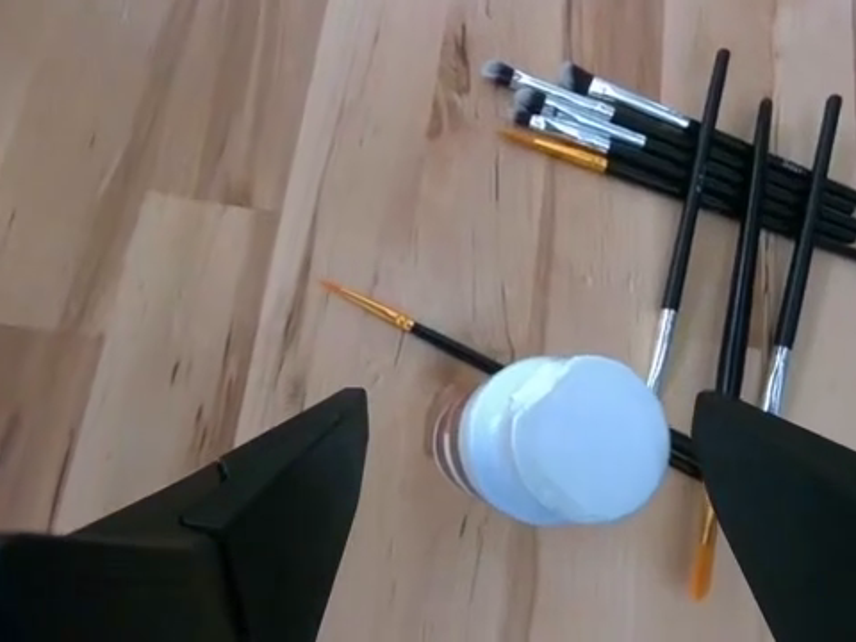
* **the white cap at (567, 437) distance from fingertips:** 1.8 cm
